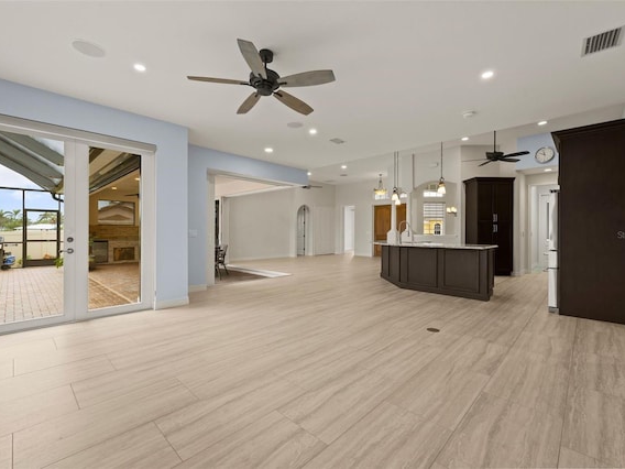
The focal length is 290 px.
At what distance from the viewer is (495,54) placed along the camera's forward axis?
3.01 m

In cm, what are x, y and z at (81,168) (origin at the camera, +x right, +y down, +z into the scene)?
(-319, -90, 397)

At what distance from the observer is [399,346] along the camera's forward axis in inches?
124

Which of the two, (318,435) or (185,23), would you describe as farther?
(185,23)

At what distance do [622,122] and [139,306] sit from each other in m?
7.24

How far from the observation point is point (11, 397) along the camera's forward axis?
2.12m

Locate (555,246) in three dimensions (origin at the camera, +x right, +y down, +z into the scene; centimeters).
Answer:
(365, 18, 453)

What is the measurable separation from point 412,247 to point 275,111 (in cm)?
383

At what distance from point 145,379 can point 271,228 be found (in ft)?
34.2

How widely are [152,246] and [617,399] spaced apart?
5.44m

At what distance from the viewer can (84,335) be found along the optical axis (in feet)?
11.3

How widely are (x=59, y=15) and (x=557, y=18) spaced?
4165mm

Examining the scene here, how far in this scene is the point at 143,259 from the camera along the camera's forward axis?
4.59 m

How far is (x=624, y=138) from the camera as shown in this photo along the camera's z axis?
3.96 m

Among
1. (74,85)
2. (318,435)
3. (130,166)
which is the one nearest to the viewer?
(318,435)

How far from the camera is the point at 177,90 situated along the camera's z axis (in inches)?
145

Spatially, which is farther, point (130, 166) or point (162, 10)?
point (130, 166)

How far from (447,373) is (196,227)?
5.27 metres

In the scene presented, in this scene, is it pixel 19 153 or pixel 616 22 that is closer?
pixel 616 22

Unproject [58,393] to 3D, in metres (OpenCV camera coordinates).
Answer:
(-1.94, 1.22, 2.19)

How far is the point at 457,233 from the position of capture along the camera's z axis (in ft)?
28.4

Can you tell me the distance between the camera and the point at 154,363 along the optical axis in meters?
2.71

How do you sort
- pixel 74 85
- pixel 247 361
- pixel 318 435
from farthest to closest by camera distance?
pixel 74 85 → pixel 247 361 → pixel 318 435
